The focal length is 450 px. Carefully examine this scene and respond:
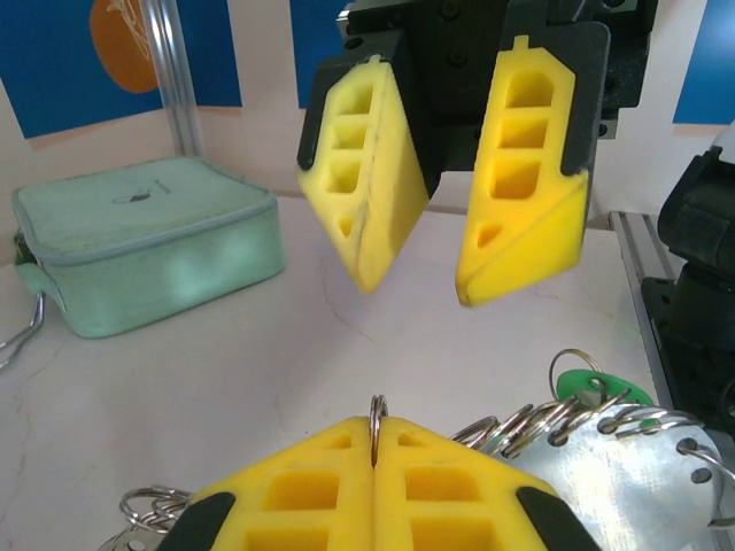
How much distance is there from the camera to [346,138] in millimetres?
129

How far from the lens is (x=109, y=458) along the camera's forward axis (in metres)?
0.294

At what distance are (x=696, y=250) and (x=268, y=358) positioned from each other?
335 mm

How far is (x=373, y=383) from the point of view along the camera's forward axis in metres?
0.349

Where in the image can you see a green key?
[593,386]

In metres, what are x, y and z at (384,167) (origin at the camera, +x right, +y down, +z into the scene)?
(0.005, -0.031, 0.128)

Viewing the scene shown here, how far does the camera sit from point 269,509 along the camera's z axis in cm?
6.5

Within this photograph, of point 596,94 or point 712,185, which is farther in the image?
point 712,185

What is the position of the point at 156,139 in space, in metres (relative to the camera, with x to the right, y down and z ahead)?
(-0.371, -0.238, 0.787)

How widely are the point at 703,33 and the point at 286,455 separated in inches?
26.65

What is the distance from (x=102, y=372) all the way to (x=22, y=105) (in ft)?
1.419

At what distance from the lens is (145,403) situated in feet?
1.107

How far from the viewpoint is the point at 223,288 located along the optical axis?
18.12 inches

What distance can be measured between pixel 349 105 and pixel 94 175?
0.546 m

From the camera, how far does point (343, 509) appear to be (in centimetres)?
6.1

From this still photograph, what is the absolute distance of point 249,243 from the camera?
0.460 metres

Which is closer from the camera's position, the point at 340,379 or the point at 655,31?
the point at 340,379

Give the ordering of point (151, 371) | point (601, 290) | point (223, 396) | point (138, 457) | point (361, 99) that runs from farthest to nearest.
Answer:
point (601, 290) > point (151, 371) > point (223, 396) > point (138, 457) > point (361, 99)
